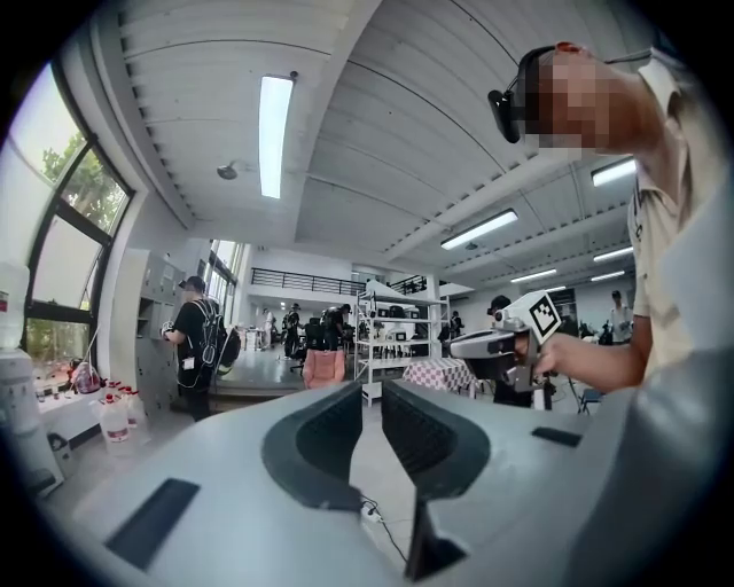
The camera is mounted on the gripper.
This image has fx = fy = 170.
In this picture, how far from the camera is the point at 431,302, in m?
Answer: 3.609 m
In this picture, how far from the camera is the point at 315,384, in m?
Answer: 2.315 m
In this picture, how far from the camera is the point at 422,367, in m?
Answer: 2.231 m
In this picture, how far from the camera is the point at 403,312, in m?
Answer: 3.314 m
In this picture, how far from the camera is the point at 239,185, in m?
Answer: 1.699 m
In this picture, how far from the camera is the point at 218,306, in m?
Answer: 3.507 m
